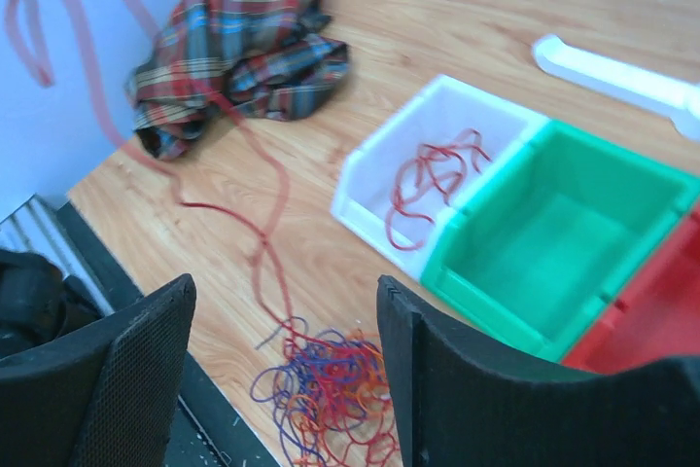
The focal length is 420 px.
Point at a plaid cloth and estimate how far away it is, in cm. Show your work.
Location: (242, 46)
Endpoints: (132, 93), (318, 35)
Apparent size = √((318 - 132)² + (93 - 35)²) = 195 px
Actual size ≈ 26.5 cm
Depth = focal length · actual size / apparent size = 420 · 26.5 / 195 = 57.1 cm
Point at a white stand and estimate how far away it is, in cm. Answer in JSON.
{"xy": [683, 101], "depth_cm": 40.2}
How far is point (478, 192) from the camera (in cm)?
34.8
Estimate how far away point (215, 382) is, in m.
0.411
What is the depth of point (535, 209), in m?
0.407
